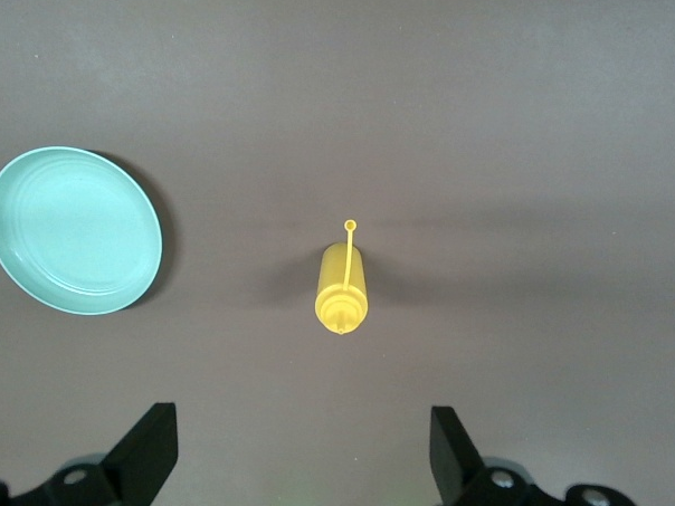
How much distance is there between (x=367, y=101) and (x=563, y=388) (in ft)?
1.473

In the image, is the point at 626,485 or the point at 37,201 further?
the point at 626,485

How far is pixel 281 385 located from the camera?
57.4 cm

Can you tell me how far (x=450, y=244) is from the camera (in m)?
0.513

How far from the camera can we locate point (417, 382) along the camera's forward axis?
57.0 centimetres

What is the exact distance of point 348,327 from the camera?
379 millimetres

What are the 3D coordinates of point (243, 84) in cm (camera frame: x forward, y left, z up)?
(46.4, 10.1, 18.1)

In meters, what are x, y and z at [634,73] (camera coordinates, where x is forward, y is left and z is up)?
(0.459, -0.316, 0.192)

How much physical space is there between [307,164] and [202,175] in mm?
121

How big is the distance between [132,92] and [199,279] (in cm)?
22.4

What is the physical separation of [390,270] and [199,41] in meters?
0.329

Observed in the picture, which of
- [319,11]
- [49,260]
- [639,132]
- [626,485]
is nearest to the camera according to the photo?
[319,11]

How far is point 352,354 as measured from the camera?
559 millimetres

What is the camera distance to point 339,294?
0.378 meters

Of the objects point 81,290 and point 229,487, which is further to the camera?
point 229,487

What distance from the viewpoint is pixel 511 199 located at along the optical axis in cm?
49.7

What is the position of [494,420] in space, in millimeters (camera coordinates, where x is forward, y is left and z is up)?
(587, -215, -230)

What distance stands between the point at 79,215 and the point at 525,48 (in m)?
0.530

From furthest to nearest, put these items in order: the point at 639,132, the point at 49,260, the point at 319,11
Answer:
the point at 49,260, the point at 639,132, the point at 319,11

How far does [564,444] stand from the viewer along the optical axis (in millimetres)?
598

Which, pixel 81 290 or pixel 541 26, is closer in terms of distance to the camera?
pixel 541 26

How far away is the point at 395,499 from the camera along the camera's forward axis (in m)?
0.630

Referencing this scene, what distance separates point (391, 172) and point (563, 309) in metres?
0.278
